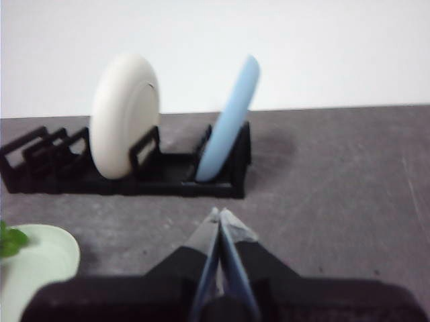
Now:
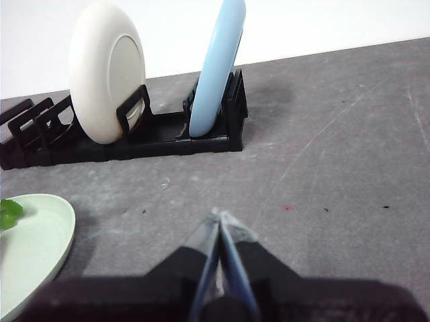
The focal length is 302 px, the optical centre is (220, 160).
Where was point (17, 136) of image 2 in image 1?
[29, 163]
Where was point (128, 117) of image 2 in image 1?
[138, 155]
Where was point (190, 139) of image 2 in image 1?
[195, 183]
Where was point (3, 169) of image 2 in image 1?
[9, 192]
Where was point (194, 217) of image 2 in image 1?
hidden
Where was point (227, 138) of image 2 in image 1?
[230, 185]
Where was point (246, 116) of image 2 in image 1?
[249, 164]
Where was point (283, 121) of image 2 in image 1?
[284, 173]
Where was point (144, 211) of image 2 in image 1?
[144, 252]
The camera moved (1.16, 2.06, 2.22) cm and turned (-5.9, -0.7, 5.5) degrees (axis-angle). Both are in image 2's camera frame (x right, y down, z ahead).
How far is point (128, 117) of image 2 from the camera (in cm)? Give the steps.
In image 1: (138, 155)
Lens distortion: small
Corrected for the turn = (138, 155) rotated by (5.9, 0.7, -5.5) degrees = (140, 132)
Disparity in y = 132 - 117 = 15 px
Pixels from centre = 132 - 160 = -28 px
Depth = (focal length × move down - pixels from centre × move ahead) / disparity = (302 × 2.06 - (-28) × 2.22) / 15 = (622.12 - (-62.16)) / 15 = 684.28 / 15 = 45.6 cm
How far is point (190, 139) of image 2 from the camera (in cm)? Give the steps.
In image 1: (195, 183)
Lens distortion: small
Corrected for the turn = (195, 183) rotated by (5.9, 0.7, -5.5) degrees = (200, 154)
Disparity in y = 154 - 139 = 15 px
Pixels from centre = 154 - 160 = -6 px
Depth = (focal length × move down - pixels from centre × move ahead) / disparity = (302 × 2.06 - (-6) × 2.22) / 15 = (622.12 - (-13.32)) / 15 = 635.44 / 15 = 42.4 cm
